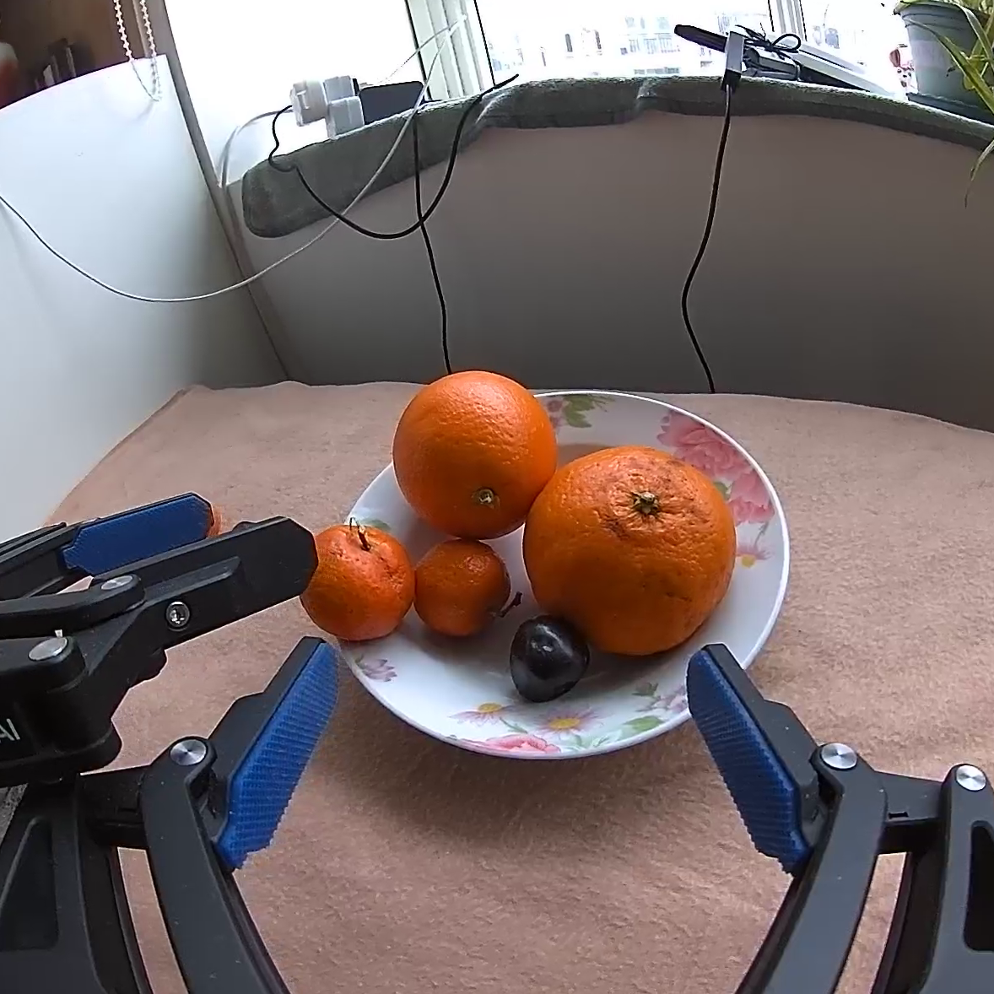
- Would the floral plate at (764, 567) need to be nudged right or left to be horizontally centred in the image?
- left
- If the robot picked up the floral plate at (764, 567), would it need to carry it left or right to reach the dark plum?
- left
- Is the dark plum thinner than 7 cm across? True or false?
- true
